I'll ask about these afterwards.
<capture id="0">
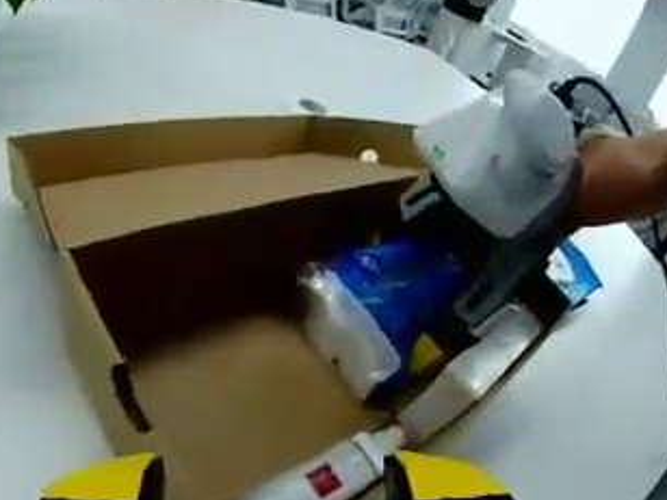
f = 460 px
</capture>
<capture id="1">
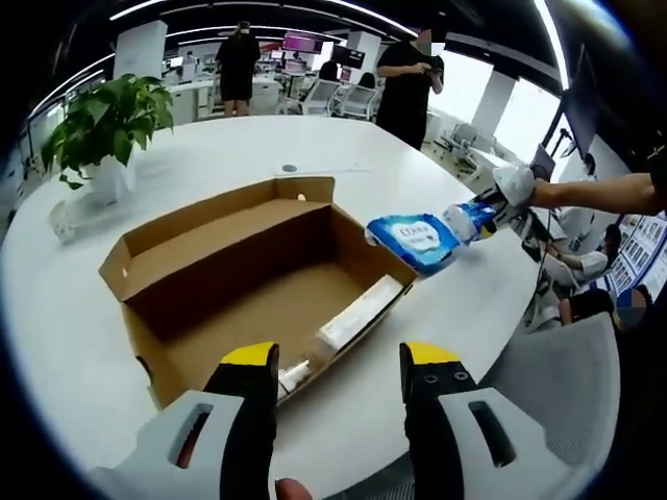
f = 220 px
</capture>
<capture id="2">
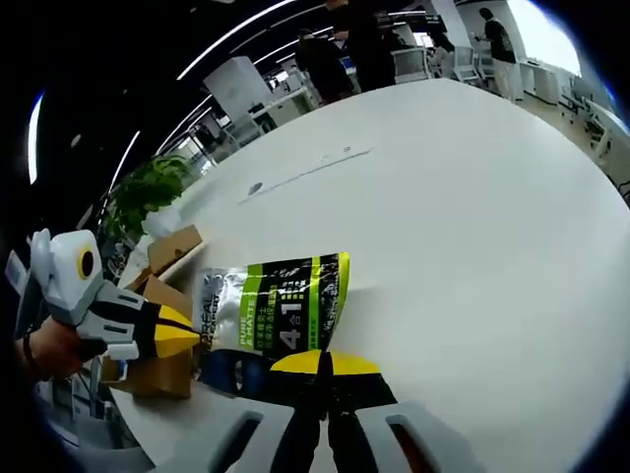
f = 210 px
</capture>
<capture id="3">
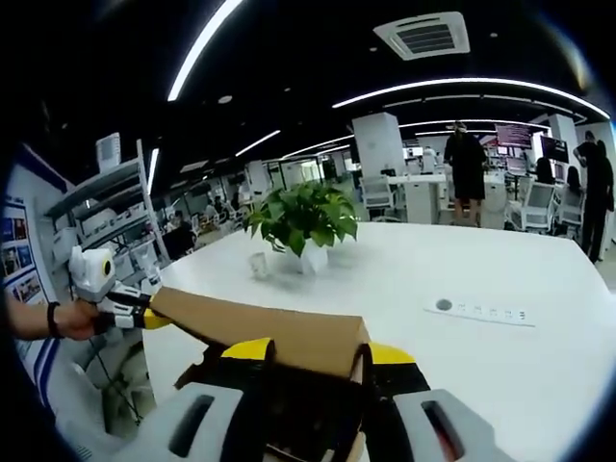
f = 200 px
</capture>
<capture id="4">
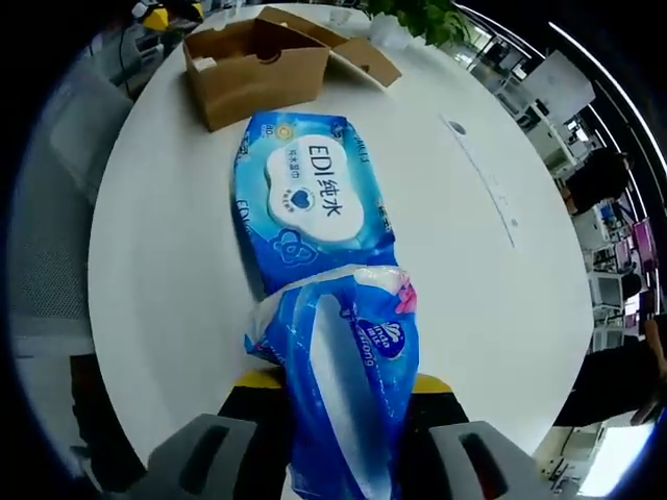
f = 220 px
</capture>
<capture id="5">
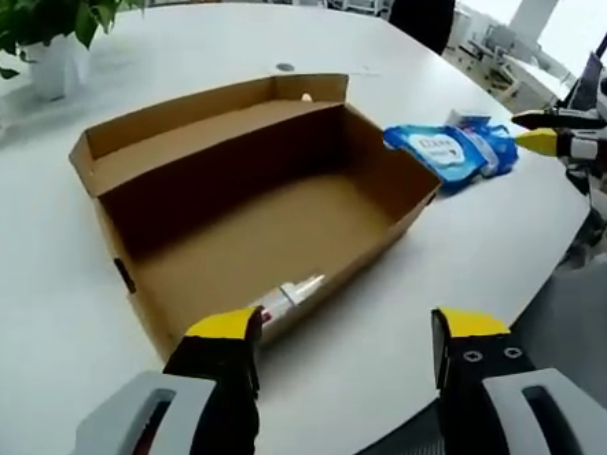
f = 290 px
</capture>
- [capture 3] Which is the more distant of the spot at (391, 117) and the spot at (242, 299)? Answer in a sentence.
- The spot at (391, 117) is more distant.
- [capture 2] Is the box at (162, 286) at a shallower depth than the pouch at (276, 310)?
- nope
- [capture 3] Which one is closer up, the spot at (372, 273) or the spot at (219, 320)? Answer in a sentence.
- I'd say the spot at (219, 320).
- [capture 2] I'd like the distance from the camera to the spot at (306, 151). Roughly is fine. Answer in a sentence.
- That's 45 cm.
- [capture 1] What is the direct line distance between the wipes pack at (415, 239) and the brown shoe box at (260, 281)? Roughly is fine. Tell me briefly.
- Around 27 cm, point to point.
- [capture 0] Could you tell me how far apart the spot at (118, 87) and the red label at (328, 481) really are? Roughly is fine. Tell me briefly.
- ~47 cm
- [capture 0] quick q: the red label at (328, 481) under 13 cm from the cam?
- nope
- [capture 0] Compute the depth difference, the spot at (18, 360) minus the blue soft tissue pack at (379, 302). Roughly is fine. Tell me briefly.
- Just about -7 cm.
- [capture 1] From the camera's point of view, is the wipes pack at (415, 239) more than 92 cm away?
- nope
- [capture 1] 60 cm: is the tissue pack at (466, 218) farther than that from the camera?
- nope
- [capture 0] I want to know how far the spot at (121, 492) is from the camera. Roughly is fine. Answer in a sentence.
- It's about 8 cm away.
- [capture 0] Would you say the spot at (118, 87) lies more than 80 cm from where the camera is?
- nope
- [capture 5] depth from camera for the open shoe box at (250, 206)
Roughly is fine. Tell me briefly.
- About 32 cm.
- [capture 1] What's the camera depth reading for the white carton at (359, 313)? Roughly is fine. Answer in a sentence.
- The white carton at (359, 313) sits about 22 cm away.
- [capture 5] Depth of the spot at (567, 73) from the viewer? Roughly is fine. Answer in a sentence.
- It's 254 cm away.
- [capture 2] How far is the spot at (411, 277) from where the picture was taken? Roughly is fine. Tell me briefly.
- Somewhere near 16 cm.
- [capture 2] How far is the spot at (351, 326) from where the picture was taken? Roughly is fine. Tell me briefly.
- 16 cm.
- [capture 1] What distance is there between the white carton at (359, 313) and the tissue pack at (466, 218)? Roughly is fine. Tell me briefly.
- Somewhere around 31 cm.
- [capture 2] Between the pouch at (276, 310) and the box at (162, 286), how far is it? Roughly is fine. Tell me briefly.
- Looks like 20 cm.
